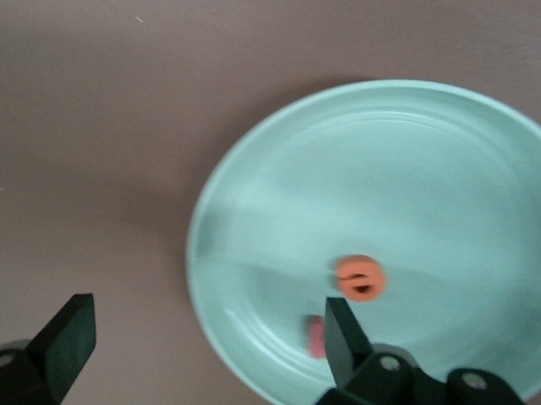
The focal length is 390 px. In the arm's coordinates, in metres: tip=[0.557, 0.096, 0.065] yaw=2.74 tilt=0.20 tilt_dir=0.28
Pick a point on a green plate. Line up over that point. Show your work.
Green plate: pixel (424, 177)
Spot straight below the gripper: (234, 244)
Error right in the image ≈ 0.098 m
Error up in the image ≈ 0.042 m
Image right, in the arm's axes = (cos(yaw), sin(yaw)) = (cos(2.74), sin(2.74)) = (-0.920, 0.391)
Image up, in the arm's axes = (-sin(yaw), cos(yaw)) = (-0.391, -0.920)
Move = error right × image right + error up × image up = 0.098 × (-0.920, 0.391) + 0.042 × (-0.391, -0.920) = (-0.107, 0.000) m
New position = tip + move = (0.557, 0.096) + (-0.107, 0.000) = (0.450, 0.096) m
Distance to move = √((-0.107)² + 0.000²) = 0.107 m
Lined up already (within 0.02 m)? 0.107 ≥ 0.02, so no
